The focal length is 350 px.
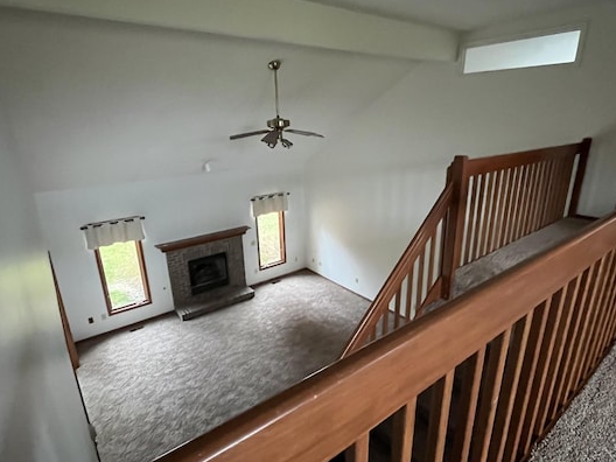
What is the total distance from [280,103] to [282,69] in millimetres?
749

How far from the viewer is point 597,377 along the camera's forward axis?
5.29 ft

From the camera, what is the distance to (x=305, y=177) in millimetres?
7808

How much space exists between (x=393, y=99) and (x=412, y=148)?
795 mm

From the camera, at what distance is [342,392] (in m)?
0.53

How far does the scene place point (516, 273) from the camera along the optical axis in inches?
31.3

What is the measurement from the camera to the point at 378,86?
5.17 meters

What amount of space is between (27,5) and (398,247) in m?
5.15

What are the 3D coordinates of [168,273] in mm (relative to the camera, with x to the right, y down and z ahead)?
(-2607, 801, 6608)

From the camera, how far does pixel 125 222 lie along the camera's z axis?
594cm

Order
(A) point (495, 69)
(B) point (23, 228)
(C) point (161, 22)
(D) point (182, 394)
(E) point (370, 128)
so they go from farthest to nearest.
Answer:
(E) point (370, 128) > (D) point (182, 394) > (A) point (495, 69) > (C) point (161, 22) > (B) point (23, 228)

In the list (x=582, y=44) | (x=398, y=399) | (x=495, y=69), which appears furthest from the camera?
(x=495, y=69)

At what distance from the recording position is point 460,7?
3.23m

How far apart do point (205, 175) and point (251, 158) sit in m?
0.92

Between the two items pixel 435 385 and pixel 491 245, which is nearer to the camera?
pixel 435 385

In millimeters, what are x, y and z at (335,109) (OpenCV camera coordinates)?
(428, -1881, 5464)

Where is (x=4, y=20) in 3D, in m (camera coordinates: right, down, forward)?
(-2.06, -1.43, 2.44)

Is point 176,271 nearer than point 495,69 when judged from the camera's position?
No

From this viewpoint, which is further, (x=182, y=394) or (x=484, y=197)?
(x=182, y=394)

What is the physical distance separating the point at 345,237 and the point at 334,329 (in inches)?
72.0

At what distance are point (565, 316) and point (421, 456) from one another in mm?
1194

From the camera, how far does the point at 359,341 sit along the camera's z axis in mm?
2450

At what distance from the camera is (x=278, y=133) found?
364 cm
